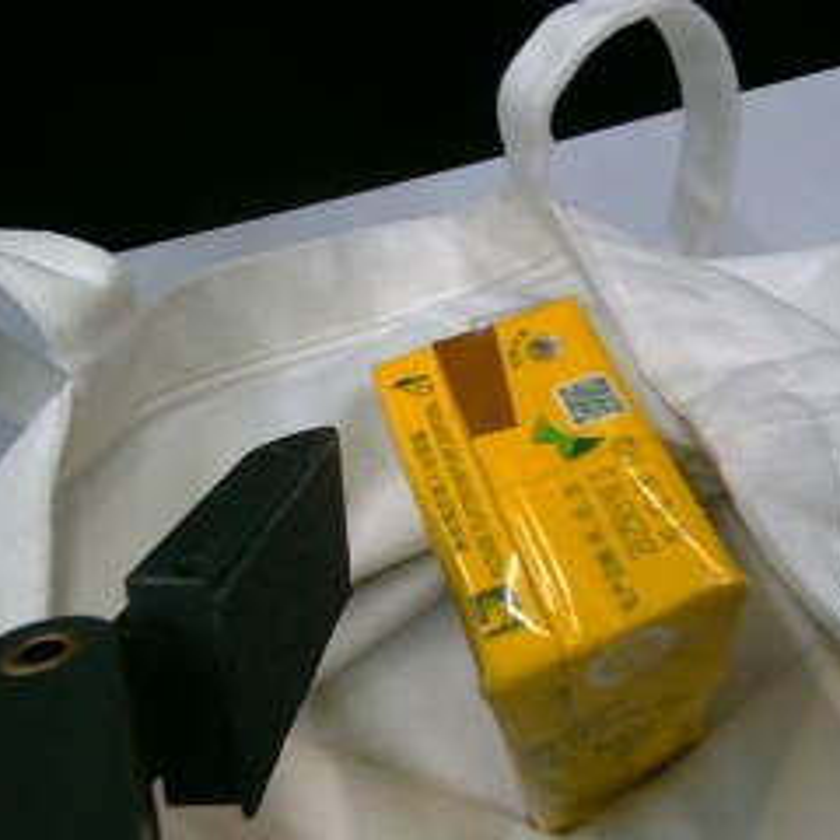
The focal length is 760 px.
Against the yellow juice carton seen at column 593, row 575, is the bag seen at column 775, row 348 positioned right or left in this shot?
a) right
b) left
a
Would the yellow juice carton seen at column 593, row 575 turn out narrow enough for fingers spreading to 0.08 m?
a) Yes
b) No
a
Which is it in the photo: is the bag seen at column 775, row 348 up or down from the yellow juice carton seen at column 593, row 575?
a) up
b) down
a
